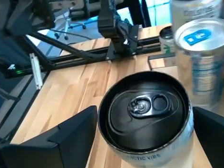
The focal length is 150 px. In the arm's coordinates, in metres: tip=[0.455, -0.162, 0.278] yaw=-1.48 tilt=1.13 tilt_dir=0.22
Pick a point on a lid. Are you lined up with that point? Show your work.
Lid: at (145, 107)
Spot straight below the gripper: (148, 111)
Offset right in the picture ≈ 0.000 m
Offset up in the picture ≈ -0.007 m (measured parallel to the ground, though from here the point appears above the landing spot)
Picture right, in the arm's axes = (cos(yaw), sin(yaw)) = (cos(-1.48), sin(-1.48)) = (0.091, -0.996)
Picture up, in the arm's axes = (-sin(yaw), cos(yaw)) = (0.996, 0.091)
Move = offset right * picture right + offset up * picture up = 0.000 * (0.091, -0.996) + (-0.007) * (0.996, 0.091) = (-0.007, -0.001) m
New position = tip + move = (0.455, -0.162) + (-0.007, -0.001) = (0.448, -0.163) m
Distance to move = sqrt((-0.007)^2 + (-0.001)^2) = 0.007 m
Lined up (within 0.02 m)? 0.007 < 0.02, so yes
